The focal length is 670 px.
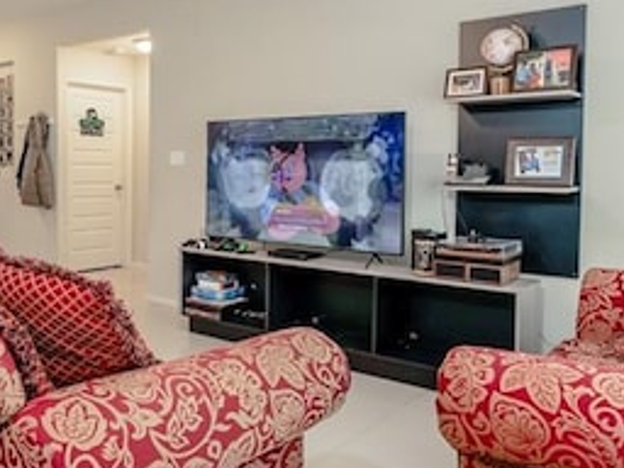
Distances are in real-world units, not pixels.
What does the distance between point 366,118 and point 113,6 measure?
2680mm

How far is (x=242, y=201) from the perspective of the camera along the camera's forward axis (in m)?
4.44

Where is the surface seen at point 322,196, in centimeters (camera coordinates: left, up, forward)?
(-4, 24, 415)

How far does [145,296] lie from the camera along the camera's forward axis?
222 inches

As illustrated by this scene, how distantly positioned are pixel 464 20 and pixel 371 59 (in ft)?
1.93

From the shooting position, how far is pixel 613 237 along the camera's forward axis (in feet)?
11.7

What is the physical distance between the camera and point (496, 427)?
1.45 metres

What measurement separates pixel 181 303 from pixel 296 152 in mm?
1258

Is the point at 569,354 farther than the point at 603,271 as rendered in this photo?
No

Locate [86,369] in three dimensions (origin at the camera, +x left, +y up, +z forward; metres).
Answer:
(0.50, -0.29, 1.42)

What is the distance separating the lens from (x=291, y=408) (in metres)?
1.51

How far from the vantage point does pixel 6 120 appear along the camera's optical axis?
6.31m

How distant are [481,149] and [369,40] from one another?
0.98 metres

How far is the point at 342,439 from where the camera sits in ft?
9.43

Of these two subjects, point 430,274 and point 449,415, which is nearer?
point 449,415

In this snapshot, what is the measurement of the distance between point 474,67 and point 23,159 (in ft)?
14.2

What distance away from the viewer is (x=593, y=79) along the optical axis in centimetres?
354

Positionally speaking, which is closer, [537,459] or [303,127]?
[537,459]

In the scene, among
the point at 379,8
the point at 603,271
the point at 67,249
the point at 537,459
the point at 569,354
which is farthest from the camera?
the point at 67,249

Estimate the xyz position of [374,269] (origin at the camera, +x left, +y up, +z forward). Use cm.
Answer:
(-31, -18, 381)

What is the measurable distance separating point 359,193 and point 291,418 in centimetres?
261

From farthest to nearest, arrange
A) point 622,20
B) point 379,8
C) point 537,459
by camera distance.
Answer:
point 379,8
point 622,20
point 537,459

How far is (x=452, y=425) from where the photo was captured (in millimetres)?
1514
